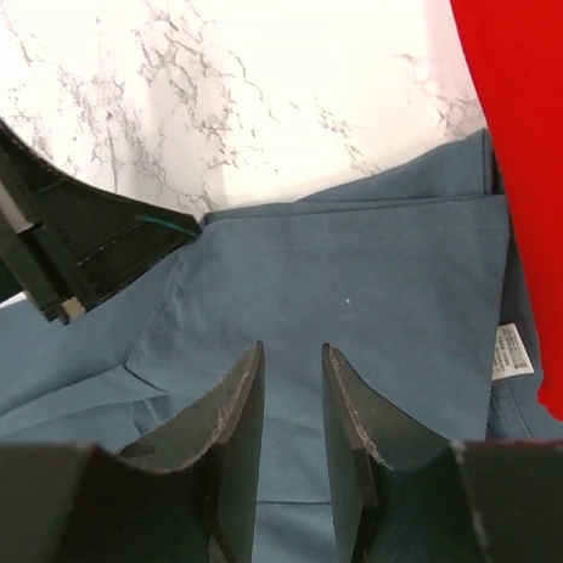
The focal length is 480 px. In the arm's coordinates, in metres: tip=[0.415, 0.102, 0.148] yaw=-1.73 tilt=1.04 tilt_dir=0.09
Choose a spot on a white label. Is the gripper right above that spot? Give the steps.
White label: pixel (512, 361)
Spot straight below the gripper: (376, 355)
Offset right in the image ≈ 0.069 m
Offset up in the image ≈ -0.004 m
Image right, in the arm's axes = (cos(yaw), sin(yaw)) = (cos(-1.73), sin(-1.73)) = (-0.159, -0.987)
Image up, in the arm's axes = (-sin(yaw), cos(yaw)) = (0.987, -0.159)
Move = offset right × image right + offset up × image up = 0.069 × (-0.159, -0.987) + (-0.004) × (0.987, -0.159) = (-0.015, -0.067) m
New position = tip + move = (0.415, 0.102) + (-0.015, -0.067) = (0.400, 0.035) m
Distance to move = √((-0.015)² + (-0.067)²) = 0.069 m
Lined up (within 0.02 m)? 0.069 ≥ 0.02, so no
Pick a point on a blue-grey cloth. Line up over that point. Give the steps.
Blue-grey cloth: pixel (393, 266)
Spot straight below the gripper: (376, 355)
Offset right in the image ≈ 0.011 m
Offset up in the image ≈ 0.047 m
Image right, in the arm's axes = (cos(yaw), sin(yaw)) = (cos(-1.73), sin(-1.73)) = (-0.159, -0.987)
Image up, in the arm's axes = (-sin(yaw), cos(yaw)) = (0.987, -0.159)
Move = offset right × image right + offset up × image up = 0.011 × (-0.159, -0.987) + 0.047 × (0.987, -0.159) = (0.045, -0.018) m
New position = tip + move = (0.415, 0.102) + (0.045, -0.018) = (0.460, 0.084) m
Distance to move = √(0.045² + (-0.018)²) = 0.048 m
Already lined up (within 0.02 m)? 0.048 ≥ 0.02, so no
